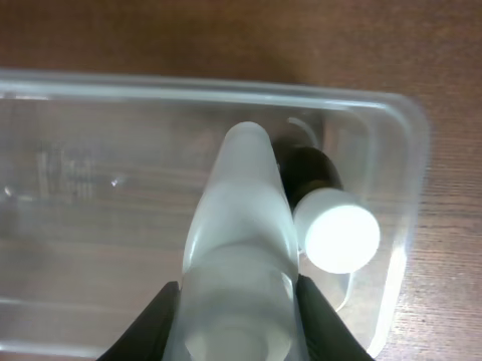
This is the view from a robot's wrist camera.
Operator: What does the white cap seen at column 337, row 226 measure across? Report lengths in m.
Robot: 0.035 m, roughly.
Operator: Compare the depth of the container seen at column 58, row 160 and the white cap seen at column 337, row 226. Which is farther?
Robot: That's the container.
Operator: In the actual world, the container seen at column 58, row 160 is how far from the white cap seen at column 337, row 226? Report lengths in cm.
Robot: roughly 20.5 cm
